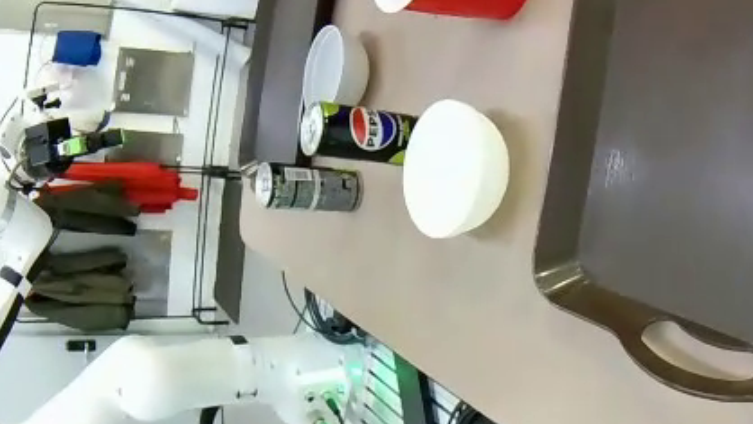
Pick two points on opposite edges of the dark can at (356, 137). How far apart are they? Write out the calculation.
True size ≈ 4.7 cm
Edge pixels: (354, 157), (360, 107)
Size in pixels = √((360 - 354)² + (157 - 107)²) = 50 px
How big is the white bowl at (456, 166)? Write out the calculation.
True size ≈ 10.6 cm
Edge pixels: (456, 101), (456, 235)
Size in pixels = 235 - 101 = 134 px
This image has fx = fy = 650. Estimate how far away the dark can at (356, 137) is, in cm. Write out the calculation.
Distance from the camera = focal length · true size / size in pixels = 650 · 4.7 / 50 = 61.1 cm
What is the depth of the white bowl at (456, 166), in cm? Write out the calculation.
Distance from the camera = focal length · true size / size in pixels = 650 · 10.6 / 134 = 51.4 cm
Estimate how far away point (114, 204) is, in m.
3.533
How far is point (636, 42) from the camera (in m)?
0.409
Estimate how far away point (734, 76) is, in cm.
34.8
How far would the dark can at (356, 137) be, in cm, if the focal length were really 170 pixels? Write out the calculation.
Distance from the camera = focal length · true size / size in pixels = 170 · 4.7 / 50 = 16.0 cm
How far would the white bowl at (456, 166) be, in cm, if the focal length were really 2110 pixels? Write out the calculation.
Distance from the camera = focal length · true size / size in pixels = 2110 · 10.6 / 134 = 166.9 cm
